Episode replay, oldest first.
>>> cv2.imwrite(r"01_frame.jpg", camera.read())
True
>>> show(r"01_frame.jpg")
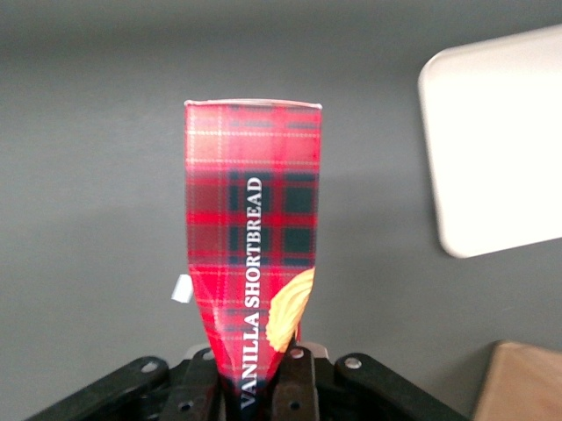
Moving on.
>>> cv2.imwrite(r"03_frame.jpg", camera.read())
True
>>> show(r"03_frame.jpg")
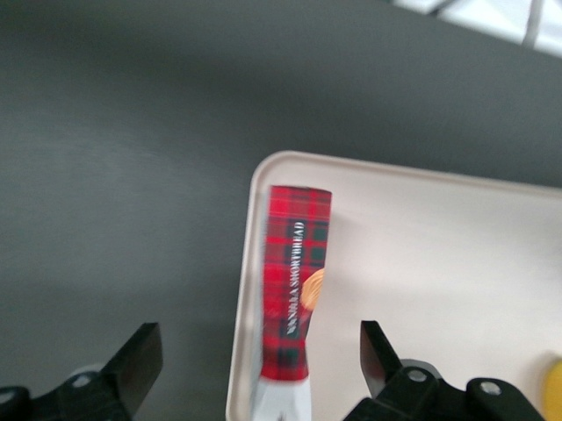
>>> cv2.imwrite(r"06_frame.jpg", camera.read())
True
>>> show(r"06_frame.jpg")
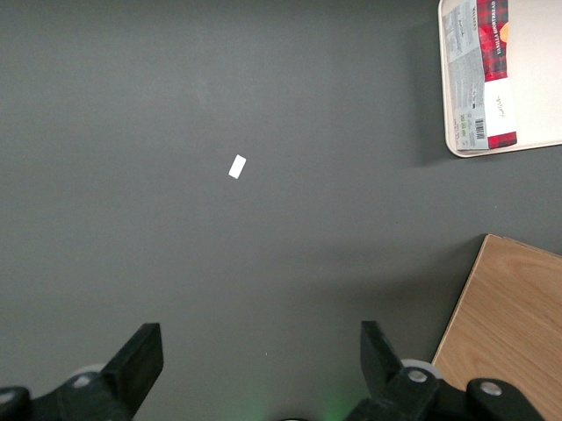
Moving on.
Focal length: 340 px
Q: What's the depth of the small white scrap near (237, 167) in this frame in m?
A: 0.579
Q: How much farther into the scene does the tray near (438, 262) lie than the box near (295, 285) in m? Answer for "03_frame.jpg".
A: 0.120
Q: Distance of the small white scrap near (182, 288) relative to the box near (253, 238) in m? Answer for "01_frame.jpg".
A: 0.379
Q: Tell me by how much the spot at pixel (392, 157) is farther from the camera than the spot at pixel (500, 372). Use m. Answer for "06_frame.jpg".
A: 0.107
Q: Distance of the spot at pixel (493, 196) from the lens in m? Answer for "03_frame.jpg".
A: 0.343
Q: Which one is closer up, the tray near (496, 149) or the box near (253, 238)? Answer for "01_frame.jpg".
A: box
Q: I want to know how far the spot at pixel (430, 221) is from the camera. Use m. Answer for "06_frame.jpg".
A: 0.589
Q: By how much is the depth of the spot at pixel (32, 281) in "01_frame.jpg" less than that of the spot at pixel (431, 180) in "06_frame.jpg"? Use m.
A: 0.138
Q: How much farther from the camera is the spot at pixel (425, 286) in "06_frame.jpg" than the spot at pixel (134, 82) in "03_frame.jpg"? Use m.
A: 0.312
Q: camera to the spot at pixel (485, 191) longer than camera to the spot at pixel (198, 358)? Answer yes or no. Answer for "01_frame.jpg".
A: yes
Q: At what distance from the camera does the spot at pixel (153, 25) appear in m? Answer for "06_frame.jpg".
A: 0.541
